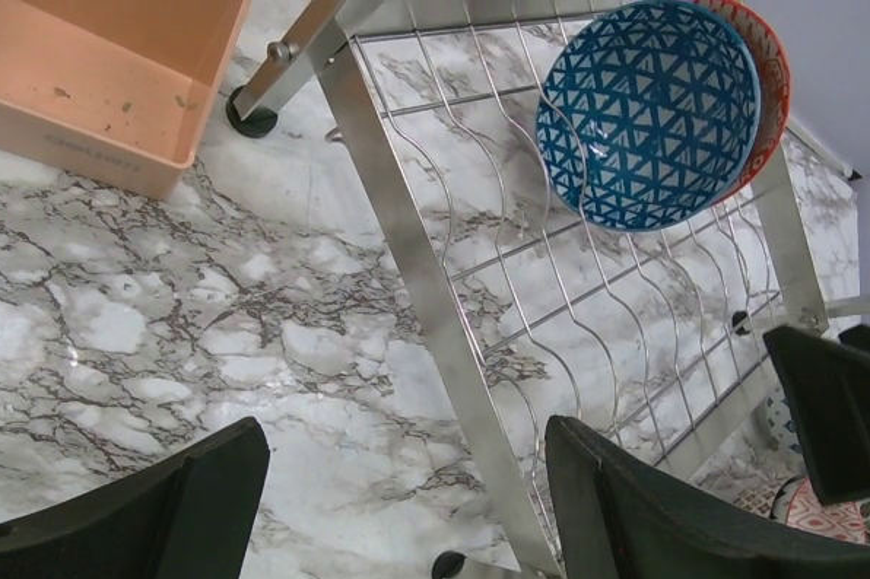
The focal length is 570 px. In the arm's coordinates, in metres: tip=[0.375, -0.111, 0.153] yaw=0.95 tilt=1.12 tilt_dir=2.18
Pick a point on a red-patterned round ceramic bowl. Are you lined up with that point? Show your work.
Red-patterned round ceramic bowl: at (770, 57)
Where the gripper would land, going straight down: (241, 432)
Error right in the image: about 0.218 m
Error up in the image: about 0.193 m
Image right, in the arm's axes = (cos(yaw), sin(yaw)) = (cos(0.95), sin(0.95)) = (0.582, 0.813)
Image up, in the arm's axes = (-sin(yaw), cos(yaw)) = (-0.813, 0.582)
Move = error right * image right + error up * image up = 0.218 * (0.582, 0.813) + 0.193 * (-0.813, 0.582) = (-0.030, 0.290) m
Goal = tip + move = (0.375, -0.111) + (-0.030, 0.290) = (0.345, 0.179) m
Distance to move = sqrt((-0.030)^2 + 0.290^2) = 0.292 m
Lined up (within 0.02 m)? 0.292 >= 0.02, so no
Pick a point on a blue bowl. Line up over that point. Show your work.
Blue bowl: at (653, 95)
Where the gripper would land, going straight down: (241, 432)
Error right in the image: about 0.181 m
Error up in the image: about 0.180 m
Image right, in the arm's axes = (cos(yaw), sin(yaw)) = (cos(0.95), sin(0.95)) = (0.582, 0.813)
Image up, in the arm's axes = (-sin(yaw), cos(yaw)) = (-0.813, 0.582)
Move = error right * image right + error up * image up = 0.181 * (0.582, 0.813) + 0.180 * (-0.813, 0.582) = (-0.041, 0.252) m
Goal = tip + move = (0.375, -0.111) + (-0.041, 0.252) = (0.334, 0.141) m
Distance to move = sqrt((-0.041)^2 + 0.252^2) = 0.255 m
Lined up before the move (within 0.02 m)? 0.255 >= 0.02, so no
